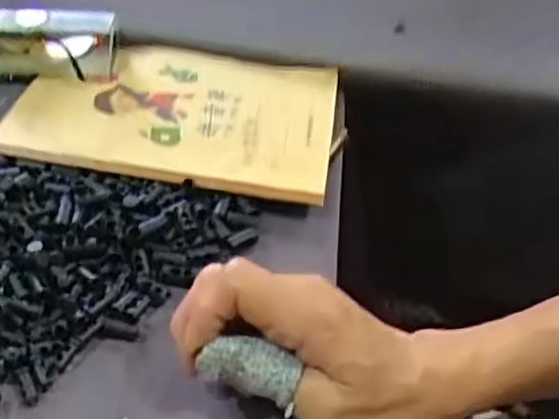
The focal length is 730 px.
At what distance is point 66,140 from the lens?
0.443 meters

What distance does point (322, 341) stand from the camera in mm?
302

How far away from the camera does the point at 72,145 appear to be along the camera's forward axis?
0.440 metres

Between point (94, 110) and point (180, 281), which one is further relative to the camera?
point (94, 110)

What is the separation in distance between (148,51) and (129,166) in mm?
126

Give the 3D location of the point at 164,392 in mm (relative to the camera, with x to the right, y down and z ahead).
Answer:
(-53, 83, 331)

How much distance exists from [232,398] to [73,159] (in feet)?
0.602

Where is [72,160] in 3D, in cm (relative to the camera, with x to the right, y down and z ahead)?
(-12.6, -3.0, 43.0)

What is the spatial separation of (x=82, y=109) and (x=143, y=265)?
142mm

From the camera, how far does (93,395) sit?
1.051 ft

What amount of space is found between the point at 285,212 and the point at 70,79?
0.186 metres

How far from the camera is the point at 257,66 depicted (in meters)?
0.532

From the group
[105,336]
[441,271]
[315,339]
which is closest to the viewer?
[315,339]

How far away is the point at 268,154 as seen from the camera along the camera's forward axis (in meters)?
0.453

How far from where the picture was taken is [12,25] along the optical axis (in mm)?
477

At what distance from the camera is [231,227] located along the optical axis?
409 mm

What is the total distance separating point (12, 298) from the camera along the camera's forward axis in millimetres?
341

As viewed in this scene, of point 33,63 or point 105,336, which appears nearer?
point 105,336

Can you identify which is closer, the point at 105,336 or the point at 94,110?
the point at 105,336

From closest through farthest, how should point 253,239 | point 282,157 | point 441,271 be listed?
point 253,239 < point 282,157 < point 441,271

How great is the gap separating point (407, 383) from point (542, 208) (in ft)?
1.316

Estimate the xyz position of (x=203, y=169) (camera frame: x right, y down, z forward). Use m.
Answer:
(-0.046, -0.024, 0.432)

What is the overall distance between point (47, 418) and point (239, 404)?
8.5cm
